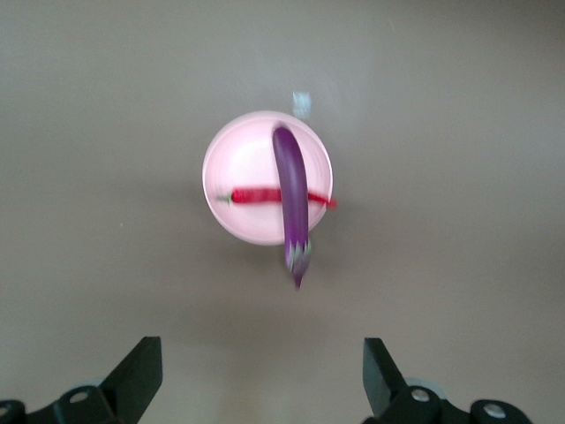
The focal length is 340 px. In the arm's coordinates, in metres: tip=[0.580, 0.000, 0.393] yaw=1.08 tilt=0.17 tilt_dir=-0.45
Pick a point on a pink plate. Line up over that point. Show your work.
Pink plate: at (240, 156)
Spot straight below the gripper: (276, 192)
Gap right in the picture: about -0.056 m
Gap up in the picture: about 0.055 m
Picture right, in the arm's axes = (cos(yaw), sin(yaw)) = (cos(1.08), sin(1.08)) = (0.471, 0.882)
Picture up, in the arm's axes = (-sin(yaw), cos(yaw)) = (-0.882, 0.471)
Move = gap right * picture right + gap up * picture up = -0.056 * (0.471, 0.882) + 0.055 * (-0.882, 0.471) = (-0.075, -0.023) m
Target = tip + move = (0.580, 0.000) + (-0.075, -0.023) = (0.505, -0.023) m
Length of the move = sqrt((-0.075)^2 + (-0.023)^2) = 0.078 m
Lined up to begin with (within 0.02 m)? 0.078 >= 0.02, so no
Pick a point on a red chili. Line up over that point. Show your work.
Red chili: at (261, 194)
Spot straight below the gripper: (276, 192)
Gap right in the picture: about -0.024 m
Gap up in the picture: about -0.002 m
Picture right, in the arm's axes = (cos(yaw), sin(yaw)) = (cos(1.08), sin(1.08)) = (0.471, 0.882)
Picture up, in the arm's axes = (-sin(yaw), cos(yaw)) = (-0.882, 0.471)
Move = gap right * picture right + gap up * picture up = -0.024 * (0.471, 0.882) + (-0.002) * (-0.882, 0.471) = (-0.010, -0.022) m
Target = tip + move = (0.580, 0.000) + (-0.010, -0.022) = (0.570, -0.022) m
Length of the move = sqrt((-0.010)^2 + (-0.022)^2) = 0.024 m
Lined up to begin with (within 0.02 m)? 0.024 >= 0.02, so no
